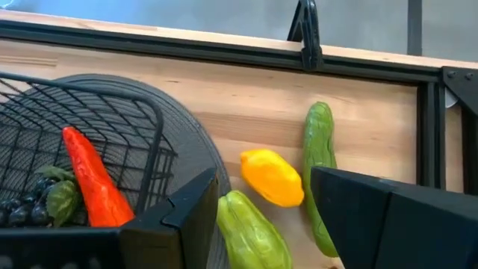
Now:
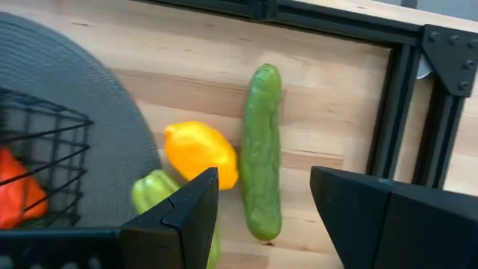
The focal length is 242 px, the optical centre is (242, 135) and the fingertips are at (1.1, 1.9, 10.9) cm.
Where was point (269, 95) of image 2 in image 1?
[325, 124]
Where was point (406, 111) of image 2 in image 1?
[443, 135]
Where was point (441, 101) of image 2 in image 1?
[472, 124]
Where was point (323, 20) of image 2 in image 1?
[359, 68]
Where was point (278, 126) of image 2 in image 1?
[333, 151]
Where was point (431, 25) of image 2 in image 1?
[447, 66]
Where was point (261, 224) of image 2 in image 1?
[326, 238]
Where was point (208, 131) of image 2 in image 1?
[277, 155]
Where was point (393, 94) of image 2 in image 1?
[427, 122]
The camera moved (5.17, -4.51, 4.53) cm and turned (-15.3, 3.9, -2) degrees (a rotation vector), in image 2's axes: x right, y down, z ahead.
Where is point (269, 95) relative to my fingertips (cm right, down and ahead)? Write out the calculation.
Same point in image 1: (325, 124)
Lens distortion: small
Without the rotation = (325, 124) rotated by (15.3, -3.9, 2) degrees = (312, 61)
Parallax in x = 312 - 269 = 43 px
Pixels from centre = 312 - 242 = 70 px
Depth = (focal length * move right - pixels from centre * move ahead) / parallax = (242 * 5.17 - 70 * 4.53) / 43 = (1251.14 - 317.1) / 43 = 934.04 / 43 = 21.7 cm
Right of the camera = (x - centre x) * depth / focal length = (269 - 242) * 21.7 / 242 = 2.4 cm
Down from the camera = (y - centre y) * depth / focal length = (95 - 135) * 21.7 / 242 = -3.6 cm
Offset = (right, down, depth) - fingertips = (2.4, -3.6, 21.7) - (1.1, 1.9, 10.9) = (1.3, -5.5, 10.8) cm
Between the fingers? no
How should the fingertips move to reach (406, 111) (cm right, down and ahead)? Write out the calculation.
Same point in image 1: (443, 135)
Lens distortion: small
Without the rotation = (443, 135) rotated by (15.3, -3.9, 2) degrees = (423, 77)
Parallax in y = 77 - 111 = -34 px
Pixels from centre = 77 - 135 = -58 px
Depth = (focal length * move down - pixels from centre * move ahead) / parallax = (242 * (-4.51) - (-58) * 4.53) / (-34) = (-1091.42 - (-262.74)) / (-34) = -828.68 / (-34) = 24.4 cm
Right of the camera ≈ 16.8 cm
Down from the camera ≈ -2.4 cm
Offset = (right, down, depth) - fingertips = (16.8, -2.4, 24.4) - (1.1, 1.9, 10.9) = (15.7, -4.3, 13.5) cm
Between the fingers? no
